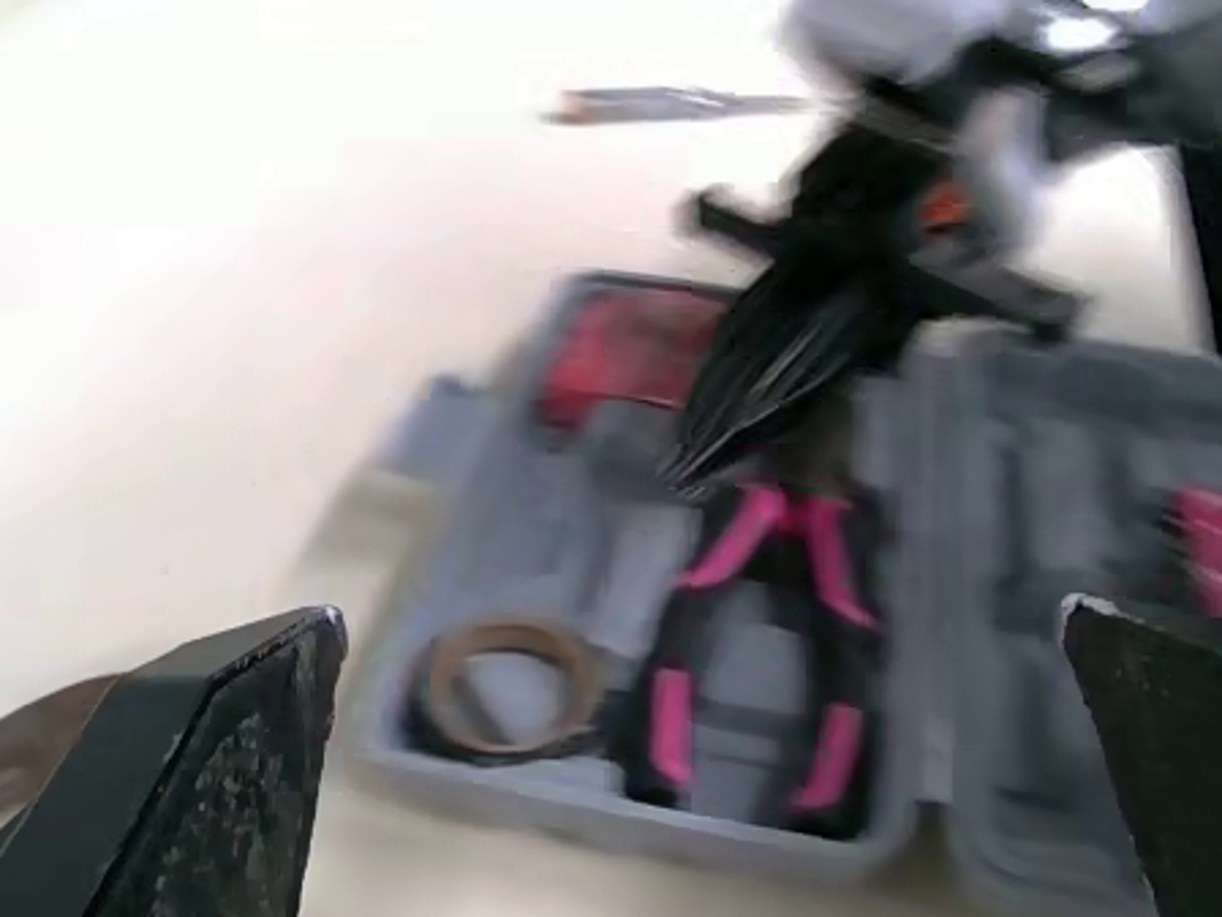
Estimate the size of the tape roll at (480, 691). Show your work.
True size ≈ 4.6 cm
Opposite edges: (412, 691), (605, 691)
Size in pixels = 605 - 412 = 193 px
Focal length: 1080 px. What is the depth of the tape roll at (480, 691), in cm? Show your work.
Depth = focal length · true size / size in pixels = 1080 · 4.6 / 193 = 25.7 cm
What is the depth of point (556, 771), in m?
0.23
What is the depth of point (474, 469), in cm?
29.7
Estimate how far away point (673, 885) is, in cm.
23.5
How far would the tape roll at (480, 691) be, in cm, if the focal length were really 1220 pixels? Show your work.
Depth = focal length · true size / size in pixels = 1220 · 4.6 / 193 = 29.1 cm
